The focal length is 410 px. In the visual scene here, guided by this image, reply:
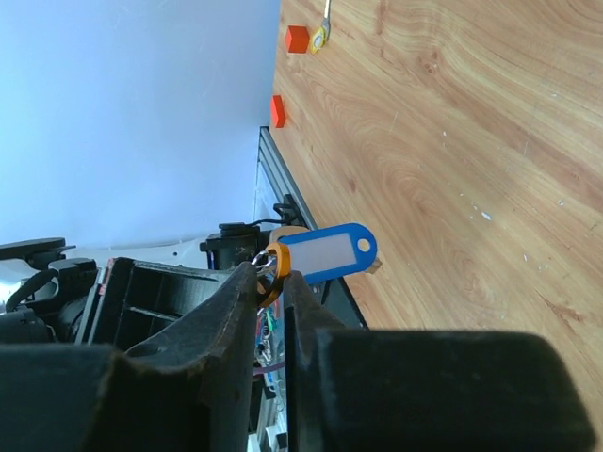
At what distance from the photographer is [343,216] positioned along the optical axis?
0.485m

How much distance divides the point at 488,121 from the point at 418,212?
0.330 ft

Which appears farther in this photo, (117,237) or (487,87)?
(117,237)

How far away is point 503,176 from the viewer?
25.3 cm

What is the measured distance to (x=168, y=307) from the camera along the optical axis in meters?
0.200

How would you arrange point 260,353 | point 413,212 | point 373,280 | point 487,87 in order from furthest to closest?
point 260,353
point 373,280
point 413,212
point 487,87

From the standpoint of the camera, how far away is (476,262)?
11.13 inches

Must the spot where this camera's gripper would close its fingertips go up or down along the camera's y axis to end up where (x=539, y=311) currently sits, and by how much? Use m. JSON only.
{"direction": "down", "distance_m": 0.032}

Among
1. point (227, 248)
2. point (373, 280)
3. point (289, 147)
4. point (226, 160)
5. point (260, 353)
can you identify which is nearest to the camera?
point (373, 280)

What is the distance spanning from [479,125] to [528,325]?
0.129 m

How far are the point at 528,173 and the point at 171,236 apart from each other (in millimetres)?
811

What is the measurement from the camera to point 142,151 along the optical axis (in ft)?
2.519

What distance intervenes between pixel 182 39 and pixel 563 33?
60.5 cm

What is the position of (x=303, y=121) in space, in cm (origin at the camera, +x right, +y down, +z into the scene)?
(0.3, -15.0, 58.2)

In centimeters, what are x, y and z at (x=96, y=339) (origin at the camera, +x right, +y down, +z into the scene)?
(-10.2, 5.6, 19.6)

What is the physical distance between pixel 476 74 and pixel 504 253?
0.117 metres

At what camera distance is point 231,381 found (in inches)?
3.31

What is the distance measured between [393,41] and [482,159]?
14.7 centimetres

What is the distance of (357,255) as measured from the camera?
171 millimetres

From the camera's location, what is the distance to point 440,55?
29.5 centimetres

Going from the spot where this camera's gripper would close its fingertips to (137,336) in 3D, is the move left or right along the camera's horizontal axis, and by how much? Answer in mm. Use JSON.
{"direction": "left", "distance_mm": 72}

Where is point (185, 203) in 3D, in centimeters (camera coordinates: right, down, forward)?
(-25.5, -4.8, 87.5)

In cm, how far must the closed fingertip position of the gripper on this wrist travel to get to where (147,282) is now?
8.9

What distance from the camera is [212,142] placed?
0.802 metres

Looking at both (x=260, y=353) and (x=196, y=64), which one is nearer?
(x=196, y=64)

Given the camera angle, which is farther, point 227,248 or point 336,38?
point 227,248

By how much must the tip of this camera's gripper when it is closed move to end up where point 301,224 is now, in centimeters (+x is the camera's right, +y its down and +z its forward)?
(1.0, -1.9, 47.2)
